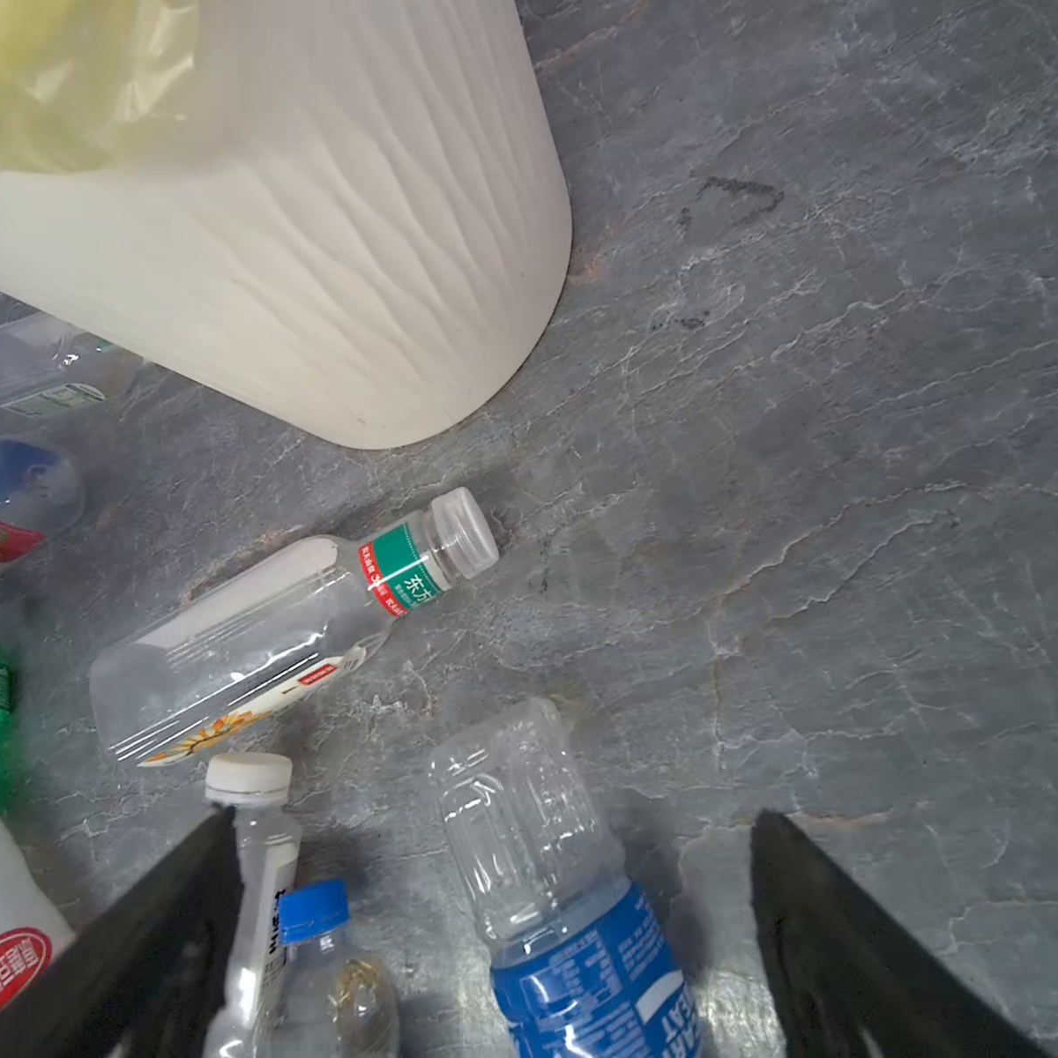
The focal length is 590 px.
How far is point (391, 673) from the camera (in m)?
0.32
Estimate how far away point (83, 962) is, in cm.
6.5
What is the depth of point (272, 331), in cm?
22.3
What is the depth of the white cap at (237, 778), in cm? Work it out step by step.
Real span ≈ 3.7 cm
Edge pixels: (205, 777), (289, 780)
Span in pixels = √((289 - 205)² + (780 - 777)²) = 84 px
Distance from the camera = focal length · real span / span in pixels = 590 · 3.7 / 84 = 26.0 cm
